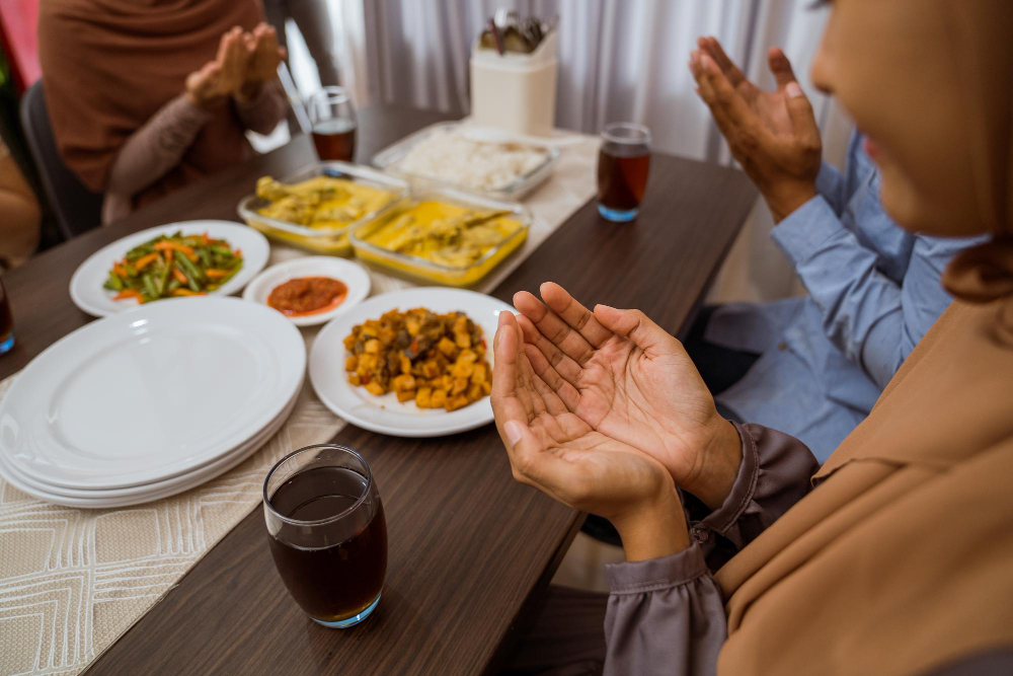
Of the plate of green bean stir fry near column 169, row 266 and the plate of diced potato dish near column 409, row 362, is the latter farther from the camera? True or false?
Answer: false
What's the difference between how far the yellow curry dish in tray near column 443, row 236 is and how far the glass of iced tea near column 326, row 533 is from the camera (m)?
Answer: about 0.434 metres
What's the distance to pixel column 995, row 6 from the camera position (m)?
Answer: about 0.428 metres
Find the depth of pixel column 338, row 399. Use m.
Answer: about 0.751 metres
